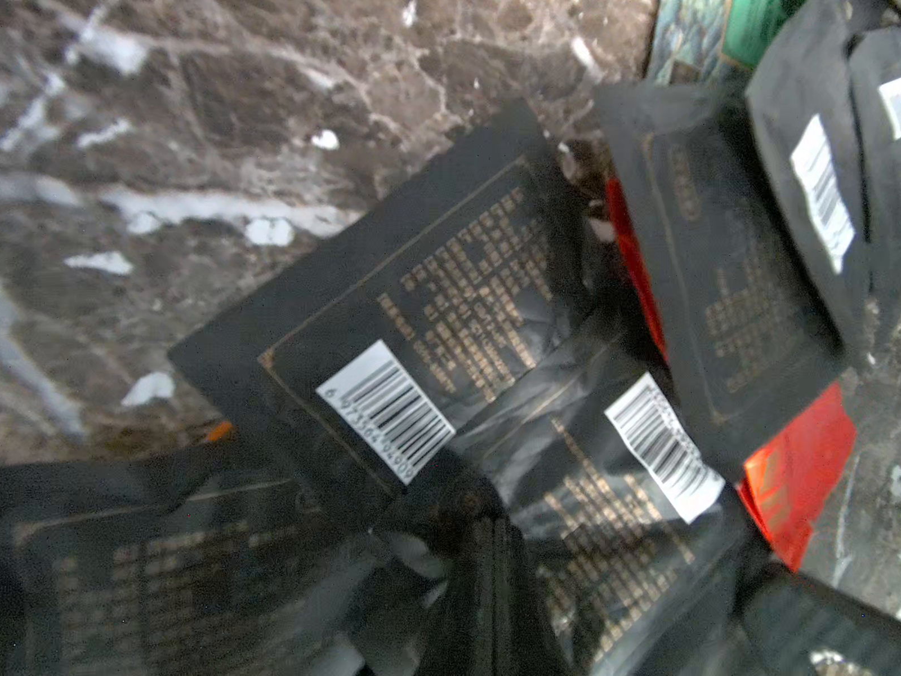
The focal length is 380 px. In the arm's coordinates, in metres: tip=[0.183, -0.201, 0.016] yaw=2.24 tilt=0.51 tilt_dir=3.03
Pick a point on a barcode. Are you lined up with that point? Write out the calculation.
Barcode: pixel (373, 392)
Going straight down, the gripper lands at: (493, 528)
Gap right in the image ≈ -0.030 m
Gap up in the image ≈ 0.040 m
Image right, in the arm's axes = (cos(yaw), sin(yaw)) = (cos(2.24), sin(2.24)) = (-0.620, 0.784)
Image up, in the arm's axes = (-sin(yaw), cos(yaw)) = (-0.784, -0.620)
Move = gap right * image right + gap up * image up = -0.030 * (-0.620, 0.784) + 0.040 * (-0.784, -0.620) = (-0.013, -0.048) m
Target = tip + move = (0.183, -0.201) + (-0.013, -0.048) = (0.170, -0.249) m
Distance to move = sqrt((-0.013)^2 + (-0.048)^2) = 0.050 m
Lined up (within 0.02 m)? 0.050 >= 0.02, so no
